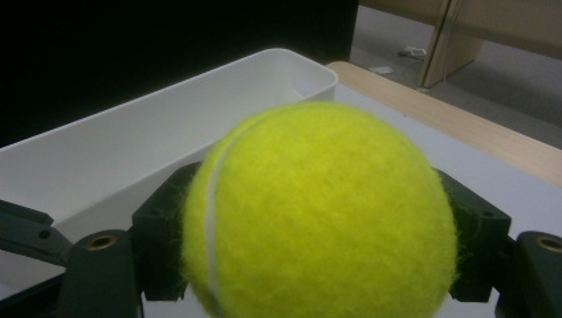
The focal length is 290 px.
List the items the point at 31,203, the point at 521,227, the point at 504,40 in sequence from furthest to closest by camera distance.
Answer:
the point at 504,40 → the point at 521,227 → the point at 31,203

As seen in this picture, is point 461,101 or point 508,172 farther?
point 461,101

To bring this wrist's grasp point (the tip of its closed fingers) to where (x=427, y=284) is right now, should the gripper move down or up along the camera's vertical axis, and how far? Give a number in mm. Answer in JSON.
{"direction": "down", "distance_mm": 19}

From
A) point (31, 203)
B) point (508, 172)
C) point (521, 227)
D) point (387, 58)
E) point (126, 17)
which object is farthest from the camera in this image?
point (387, 58)

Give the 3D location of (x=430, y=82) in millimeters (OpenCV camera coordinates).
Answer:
(876, -445, 1678)

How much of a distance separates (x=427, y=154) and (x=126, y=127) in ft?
0.99

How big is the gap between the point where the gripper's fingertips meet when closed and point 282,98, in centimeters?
22.9

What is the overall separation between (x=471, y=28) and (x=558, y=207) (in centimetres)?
148.6

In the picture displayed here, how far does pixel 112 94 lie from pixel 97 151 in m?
0.90

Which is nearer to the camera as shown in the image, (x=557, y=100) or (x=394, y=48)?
(x=557, y=100)

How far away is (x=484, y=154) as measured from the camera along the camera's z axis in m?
0.31

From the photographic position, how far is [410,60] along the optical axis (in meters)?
1.95

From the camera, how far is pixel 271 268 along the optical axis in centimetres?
5.2

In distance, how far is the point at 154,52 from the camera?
100.3cm

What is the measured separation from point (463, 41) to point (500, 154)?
5.488 feet

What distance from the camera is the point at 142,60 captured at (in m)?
0.99

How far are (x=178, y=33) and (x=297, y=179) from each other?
1.12 metres

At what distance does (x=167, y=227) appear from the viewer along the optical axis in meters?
0.07

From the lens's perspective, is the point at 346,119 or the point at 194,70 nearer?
the point at 346,119

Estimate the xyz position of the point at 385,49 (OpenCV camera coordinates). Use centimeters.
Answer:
(76.0, -79.4, 208.8)

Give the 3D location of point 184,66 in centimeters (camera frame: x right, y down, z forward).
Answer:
(-36.7, -35.3, 110.3)

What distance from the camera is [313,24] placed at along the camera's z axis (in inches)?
51.03

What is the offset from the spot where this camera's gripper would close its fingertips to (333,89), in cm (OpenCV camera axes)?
(3.7, -6.7, 13.7)

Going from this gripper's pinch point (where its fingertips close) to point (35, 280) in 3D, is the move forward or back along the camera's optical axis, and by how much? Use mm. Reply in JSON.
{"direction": "forward", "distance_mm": 58}

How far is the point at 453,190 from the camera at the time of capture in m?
0.08

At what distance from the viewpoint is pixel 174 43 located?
1028 millimetres

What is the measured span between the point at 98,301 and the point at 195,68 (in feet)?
3.92
